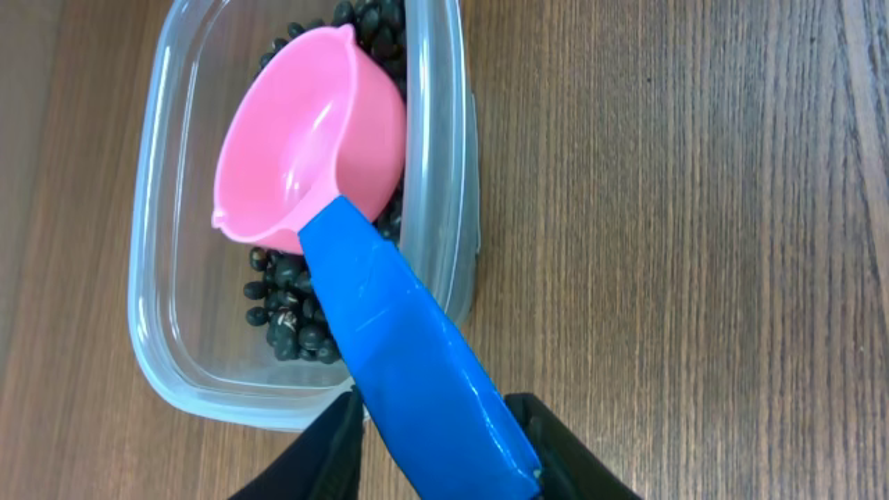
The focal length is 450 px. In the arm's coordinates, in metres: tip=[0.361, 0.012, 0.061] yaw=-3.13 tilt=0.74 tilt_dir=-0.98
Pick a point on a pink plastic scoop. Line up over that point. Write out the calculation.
Pink plastic scoop: at (316, 96)
Going straight down, the gripper lands at: (438, 414)
Gap right in the picture ≈ -0.058 m
Gap up in the picture ≈ 0.096 m
Picture right, in the arm's axes = (cos(yaw), sin(yaw)) = (cos(-3.13), sin(-3.13)) = (-1.000, -0.012)
Picture up, in the arm's axes = (-sin(yaw), cos(yaw)) = (0.012, -1.000)
Move = gap right · picture right + gap up · picture up = -0.058 · (-1.000, -0.012) + 0.096 · (0.012, -1.000) = (0.059, -0.095) m
Goal = tip + move = (0.361, 0.012) + (0.059, -0.095) = (0.420, -0.083) m
Distance to move = √(0.059² + (-0.095)²) = 0.112 m
Already lined up (within 0.02 m)? 0.112 ≥ 0.02, so no
